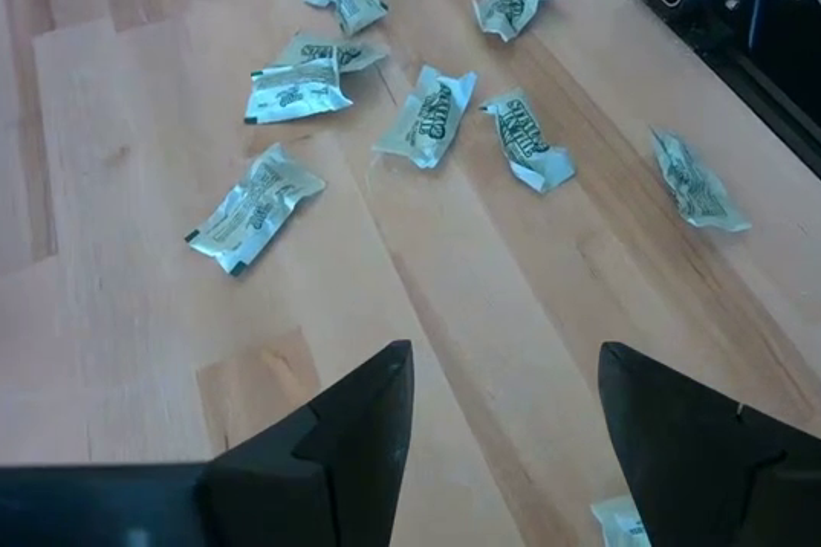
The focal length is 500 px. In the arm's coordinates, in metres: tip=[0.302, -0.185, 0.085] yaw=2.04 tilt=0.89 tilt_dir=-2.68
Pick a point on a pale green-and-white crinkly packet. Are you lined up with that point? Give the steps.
Pale green-and-white crinkly packet: at (419, 136)
Spot straight below the gripper: (493, 440)
Gap right in the image ≈ -0.030 m
Gap up in the image ≈ 0.133 m
Image right, in the arm's axes = (cos(yaw), sin(yaw)) = (cos(2.04), sin(2.04)) = (-0.452, 0.892)
Image up, in the arm's axes = (-sin(yaw), cos(yaw)) = (-0.892, -0.452)
Move = gap right × image right + gap up × image up = -0.030 × (-0.452, 0.892) + 0.133 × (-0.892, -0.452) = (-0.105, -0.087) m
New position = tip + move = (0.302, -0.185) + (-0.105, -0.087) = (0.197, -0.272) m
Distance to move = √((-0.105)² + (-0.087)²) = 0.136 m
Lined up (within 0.02 m)? 0.136 ≥ 0.02, so no
